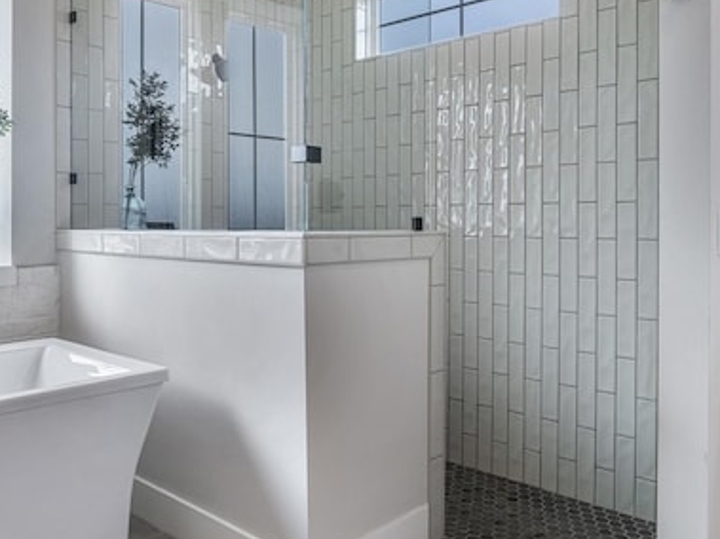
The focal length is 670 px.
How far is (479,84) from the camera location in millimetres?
2940

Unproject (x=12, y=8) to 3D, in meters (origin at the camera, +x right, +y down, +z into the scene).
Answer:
(-1.50, -1.13, 2.81)

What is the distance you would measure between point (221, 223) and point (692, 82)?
152 cm

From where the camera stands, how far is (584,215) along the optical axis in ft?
8.78

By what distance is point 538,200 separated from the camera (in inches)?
110

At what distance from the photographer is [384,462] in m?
2.25

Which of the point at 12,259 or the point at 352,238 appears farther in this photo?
the point at 12,259

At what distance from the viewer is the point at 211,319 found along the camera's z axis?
225 cm

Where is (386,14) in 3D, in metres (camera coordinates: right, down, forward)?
(0.12, -1.19, 3.06)

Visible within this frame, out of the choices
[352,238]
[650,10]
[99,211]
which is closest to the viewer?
[352,238]

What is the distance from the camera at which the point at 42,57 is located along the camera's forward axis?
9.54 feet

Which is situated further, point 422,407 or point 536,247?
point 536,247

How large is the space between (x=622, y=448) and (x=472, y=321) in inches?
31.4

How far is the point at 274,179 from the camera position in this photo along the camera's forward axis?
224 cm

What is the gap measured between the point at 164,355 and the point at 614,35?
2.08m

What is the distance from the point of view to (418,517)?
7.84ft

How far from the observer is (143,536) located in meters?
2.46

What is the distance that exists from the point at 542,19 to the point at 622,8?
1.09 ft

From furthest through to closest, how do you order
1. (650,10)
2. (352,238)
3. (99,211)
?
1. (99,211)
2. (650,10)
3. (352,238)

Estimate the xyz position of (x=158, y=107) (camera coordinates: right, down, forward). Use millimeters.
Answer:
(-820, -663, 2685)

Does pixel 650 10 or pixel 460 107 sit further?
pixel 460 107

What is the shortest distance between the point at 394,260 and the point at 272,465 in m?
0.75

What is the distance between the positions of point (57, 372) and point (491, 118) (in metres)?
2.04
